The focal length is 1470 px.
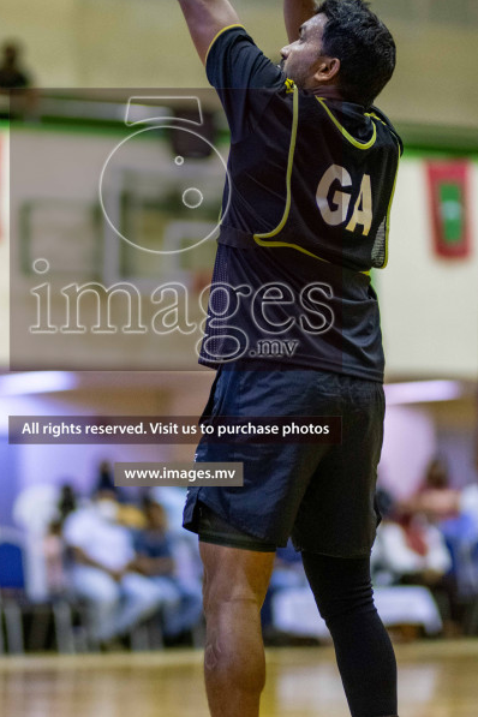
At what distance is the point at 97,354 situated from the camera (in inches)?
616

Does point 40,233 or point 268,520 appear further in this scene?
point 40,233

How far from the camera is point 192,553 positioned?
15.7m

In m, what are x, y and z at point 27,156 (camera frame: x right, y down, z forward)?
(-2.19, -2.09, 15.05)

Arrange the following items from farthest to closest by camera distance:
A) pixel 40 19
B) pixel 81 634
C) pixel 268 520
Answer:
1. pixel 40 19
2. pixel 81 634
3. pixel 268 520

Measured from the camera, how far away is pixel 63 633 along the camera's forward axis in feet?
48.2

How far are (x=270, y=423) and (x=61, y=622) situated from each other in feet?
38.8

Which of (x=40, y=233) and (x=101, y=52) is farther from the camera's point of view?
(x=101, y=52)

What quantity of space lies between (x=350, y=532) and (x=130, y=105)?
13.7m

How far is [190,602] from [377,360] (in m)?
12.2

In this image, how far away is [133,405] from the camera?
2075 cm

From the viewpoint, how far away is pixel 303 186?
11.0 ft

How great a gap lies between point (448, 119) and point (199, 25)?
1885 cm

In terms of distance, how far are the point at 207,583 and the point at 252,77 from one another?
3.71 ft

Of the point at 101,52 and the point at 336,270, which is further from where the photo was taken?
the point at 101,52

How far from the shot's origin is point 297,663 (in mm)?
12714

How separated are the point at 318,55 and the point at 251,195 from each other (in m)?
0.38

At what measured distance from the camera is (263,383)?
10.9 feet

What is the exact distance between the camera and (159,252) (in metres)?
16.0

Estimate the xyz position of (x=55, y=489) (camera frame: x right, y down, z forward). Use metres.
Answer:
(-2.19, 1.57, 17.58)

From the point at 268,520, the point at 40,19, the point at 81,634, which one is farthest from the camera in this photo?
the point at 40,19

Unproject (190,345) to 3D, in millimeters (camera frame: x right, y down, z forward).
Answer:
(-547, -149, 16504)

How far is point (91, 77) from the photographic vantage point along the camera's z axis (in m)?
18.6
